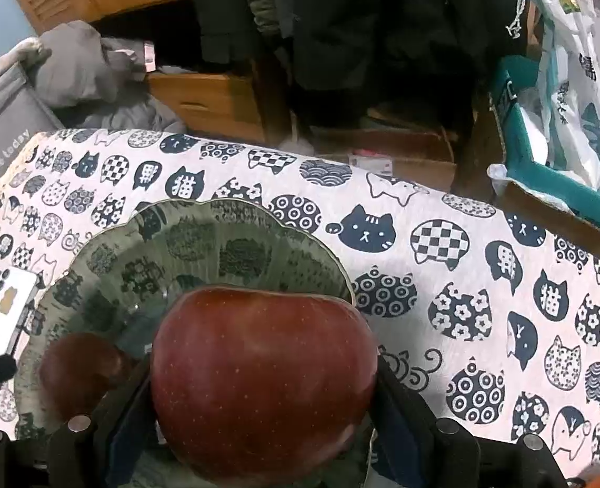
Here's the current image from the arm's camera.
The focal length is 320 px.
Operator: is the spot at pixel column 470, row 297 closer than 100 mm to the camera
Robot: no
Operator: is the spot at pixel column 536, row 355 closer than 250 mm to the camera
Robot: yes
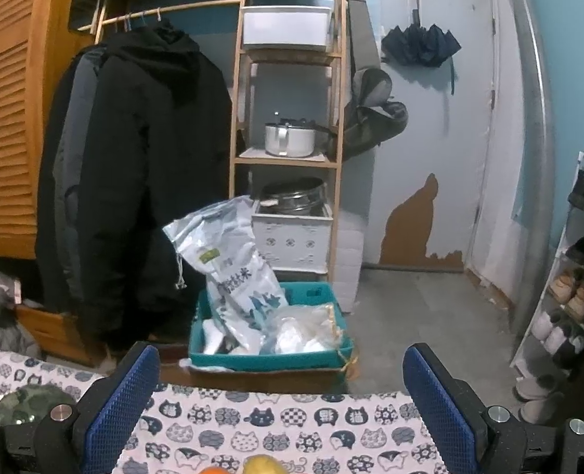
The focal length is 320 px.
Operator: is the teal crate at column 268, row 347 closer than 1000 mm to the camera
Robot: yes
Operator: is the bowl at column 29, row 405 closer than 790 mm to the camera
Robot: yes
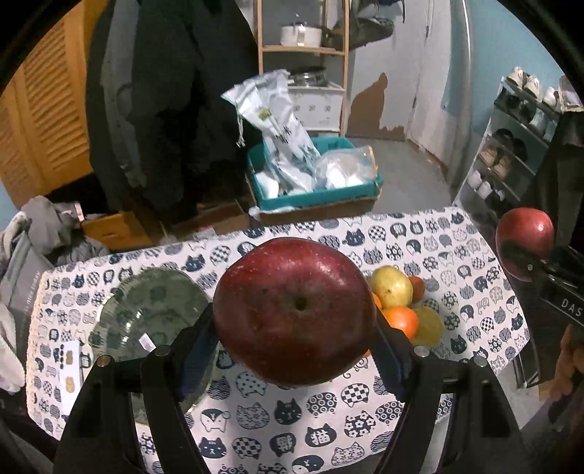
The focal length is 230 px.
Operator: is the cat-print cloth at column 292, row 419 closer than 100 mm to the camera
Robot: no
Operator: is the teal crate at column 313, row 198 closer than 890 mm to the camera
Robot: yes
